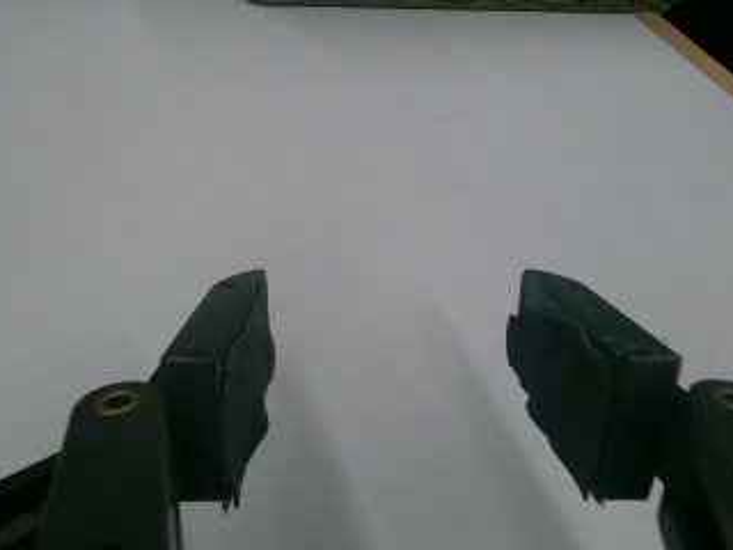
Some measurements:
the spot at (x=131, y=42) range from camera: 230 mm
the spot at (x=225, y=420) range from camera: 68 mm
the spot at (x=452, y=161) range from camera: 241 mm
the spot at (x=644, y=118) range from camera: 322 mm
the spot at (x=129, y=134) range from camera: 196 mm
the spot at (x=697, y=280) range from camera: 240 mm
